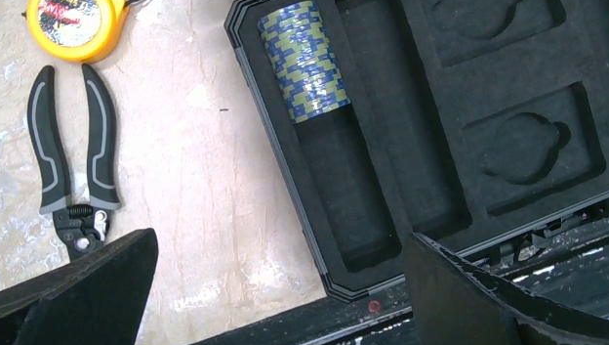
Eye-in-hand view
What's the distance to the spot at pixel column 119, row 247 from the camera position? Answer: The spot at pixel column 119, row 247 sits about 4.7 in away.
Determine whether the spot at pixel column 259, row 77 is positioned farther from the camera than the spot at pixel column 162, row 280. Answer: No.
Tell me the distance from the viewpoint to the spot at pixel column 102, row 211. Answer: 12.0 in from the camera.
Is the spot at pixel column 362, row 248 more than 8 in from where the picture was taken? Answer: Yes.
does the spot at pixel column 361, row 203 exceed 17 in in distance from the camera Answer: No.
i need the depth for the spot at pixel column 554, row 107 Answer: Roughly 11.7 in.
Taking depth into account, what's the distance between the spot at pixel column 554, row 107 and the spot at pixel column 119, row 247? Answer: About 11.8 in apart.
